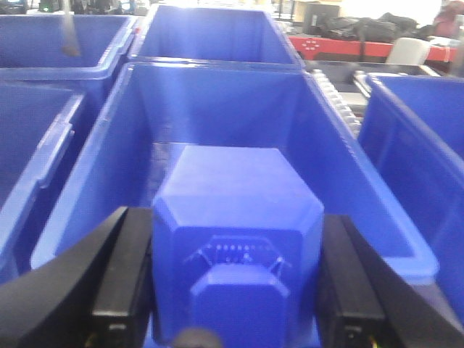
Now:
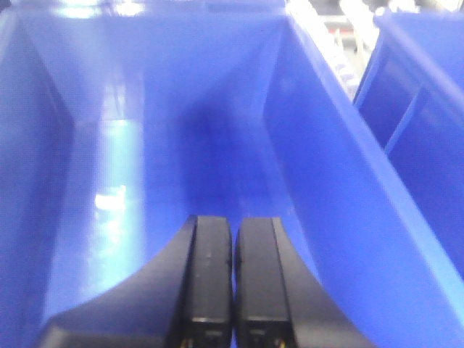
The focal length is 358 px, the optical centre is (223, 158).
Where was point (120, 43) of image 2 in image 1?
[191, 88]
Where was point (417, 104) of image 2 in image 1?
[393, 130]
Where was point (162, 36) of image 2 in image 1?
[219, 84]
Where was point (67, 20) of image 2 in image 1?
[161, 71]
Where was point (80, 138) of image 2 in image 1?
[155, 151]
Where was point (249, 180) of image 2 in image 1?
hidden
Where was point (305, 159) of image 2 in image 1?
[313, 164]
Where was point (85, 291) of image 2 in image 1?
hidden
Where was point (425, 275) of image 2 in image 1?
[373, 201]
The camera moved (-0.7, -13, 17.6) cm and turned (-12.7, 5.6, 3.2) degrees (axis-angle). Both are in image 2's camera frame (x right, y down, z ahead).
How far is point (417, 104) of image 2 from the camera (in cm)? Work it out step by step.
In image 1: (393, 130)
Lens distortion: small
Corrected for the turn = (393, 130) rotated by (12.7, -5.6, -3.2) degrees = (354, 42)
Parallax in x = 354 - 417 = -63 px
Pixels from centre = 354 - 223 = 131 px
Depth = (focal length * move right - pixels from centre * move ahead) / parallax = (358 * (-0.7) - 131 * 17.6) / (-63) = (-250.6 - 2305.6) / (-63) = -2556.2 / (-63) = 40.6 cm
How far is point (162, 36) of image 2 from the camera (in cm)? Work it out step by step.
In image 1: (219, 84)
Lens distortion: small
Corrected for the turn = (219, 84) rotated by (12.7, -5.6, -3.2) degrees = (175, -4)
Parallax in y = -4 - 36 = -40 px
Pixels from centre = -4 - 158 = -162 px
Depth = (focal length * move down - pixels from centre * move ahead) / parallax = (358 * (-13) - (-162) * 17.6) / (-40) = (-4654 - (-2851.2)) / (-40) = -1802.8 / (-40) = 45.1 cm
